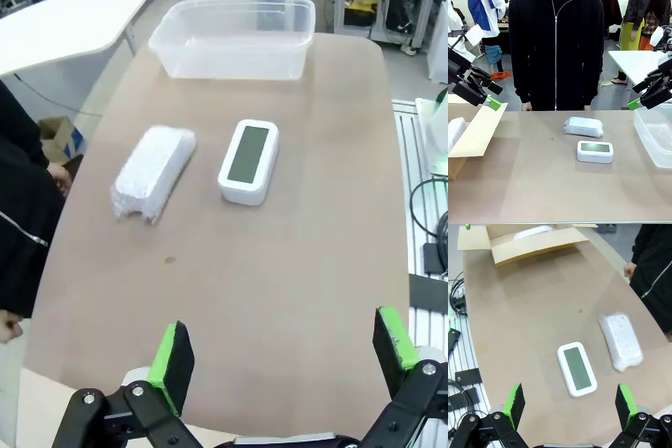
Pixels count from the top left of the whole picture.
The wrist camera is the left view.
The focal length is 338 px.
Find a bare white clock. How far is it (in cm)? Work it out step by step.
Location: (249, 161)
Edge pixels: (226, 155), (273, 167)
Apparent span = √((273 - 226)² + (167 - 155)²) = 49 px
Real span ≈ 7.4 cm
Distance = focal length · real span / apparent span = 338 · 7.4 / 49 = 51.0 cm
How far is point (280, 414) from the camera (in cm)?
39.8
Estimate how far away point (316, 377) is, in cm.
41.5
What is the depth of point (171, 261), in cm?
50.2
